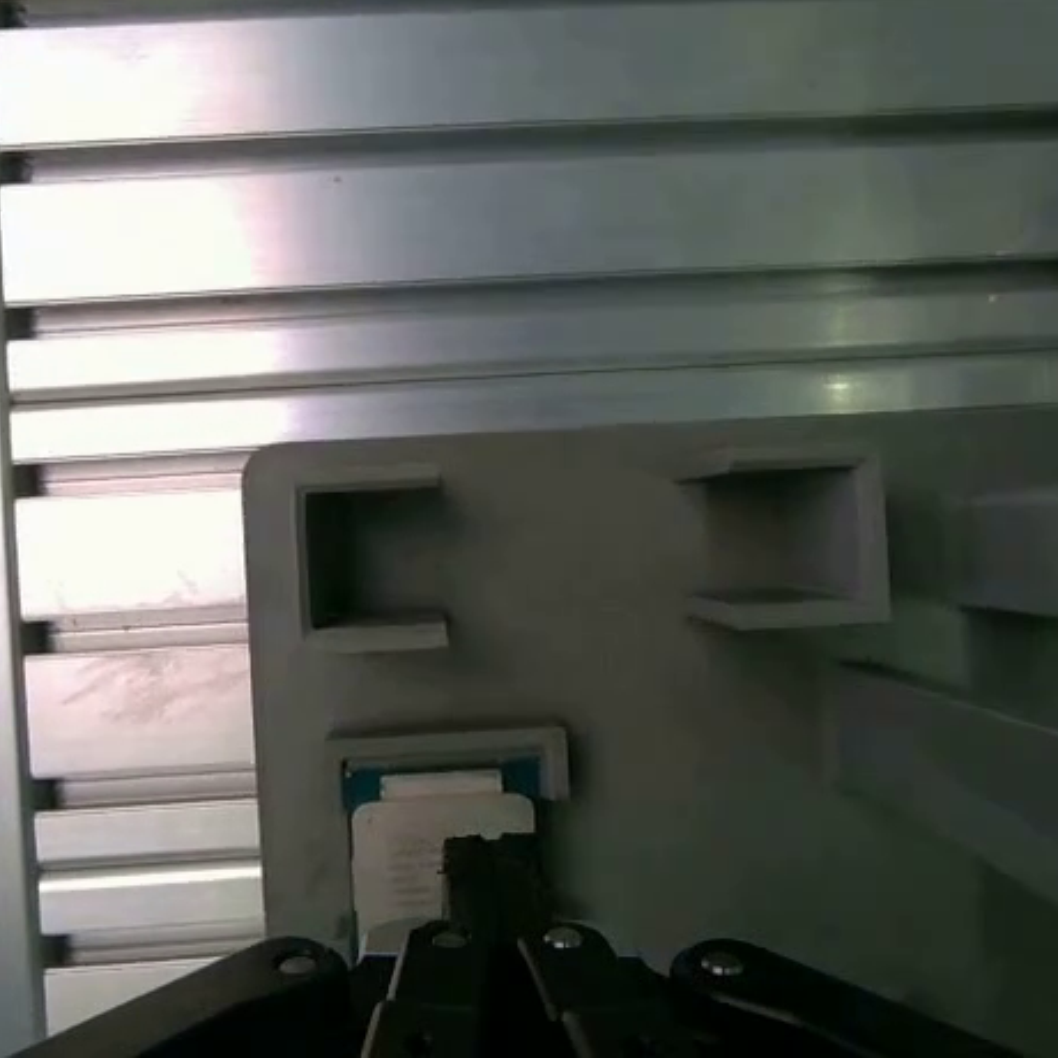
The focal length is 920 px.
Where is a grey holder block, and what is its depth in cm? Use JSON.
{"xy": [794, 516], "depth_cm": 22.0}
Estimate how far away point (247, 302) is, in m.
0.232
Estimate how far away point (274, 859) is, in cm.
22.4
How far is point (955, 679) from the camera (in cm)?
23.1
